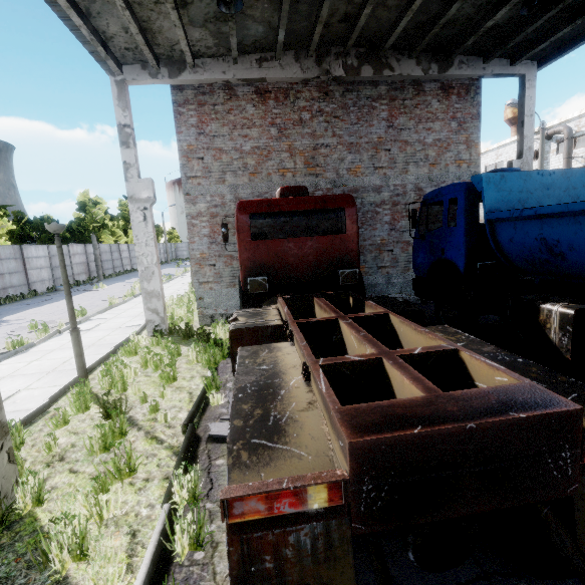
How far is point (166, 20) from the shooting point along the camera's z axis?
7.66 meters

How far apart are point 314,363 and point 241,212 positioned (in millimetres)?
5164

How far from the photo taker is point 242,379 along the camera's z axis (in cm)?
310

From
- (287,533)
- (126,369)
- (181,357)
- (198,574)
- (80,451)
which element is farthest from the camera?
(181,357)

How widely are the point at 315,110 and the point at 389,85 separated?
272cm

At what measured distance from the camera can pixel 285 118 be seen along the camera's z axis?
10.6m

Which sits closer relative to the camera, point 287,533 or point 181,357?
point 287,533

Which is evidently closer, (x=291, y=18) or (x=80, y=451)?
(x=80, y=451)

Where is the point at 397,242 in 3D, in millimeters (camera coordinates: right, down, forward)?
(3853, -1834, 11738)

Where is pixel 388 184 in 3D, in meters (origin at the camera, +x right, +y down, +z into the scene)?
(3.42, -3.84, 11.36)

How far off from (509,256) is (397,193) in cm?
593

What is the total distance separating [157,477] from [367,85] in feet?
40.1

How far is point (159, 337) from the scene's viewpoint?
30.2 ft

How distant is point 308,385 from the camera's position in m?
2.87

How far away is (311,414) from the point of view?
7.86ft

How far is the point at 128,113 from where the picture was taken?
933 centimetres

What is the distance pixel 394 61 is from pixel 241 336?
10.2 m

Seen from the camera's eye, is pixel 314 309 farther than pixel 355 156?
No

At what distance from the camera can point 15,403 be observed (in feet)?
20.4

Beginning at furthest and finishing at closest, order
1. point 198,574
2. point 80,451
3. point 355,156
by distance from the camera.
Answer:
point 355,156 → point 80,451 → point 198,574

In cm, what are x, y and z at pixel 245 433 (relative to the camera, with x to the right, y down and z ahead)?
(-33, 97, 222)

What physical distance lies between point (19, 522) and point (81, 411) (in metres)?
2.39

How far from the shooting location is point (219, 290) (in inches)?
441
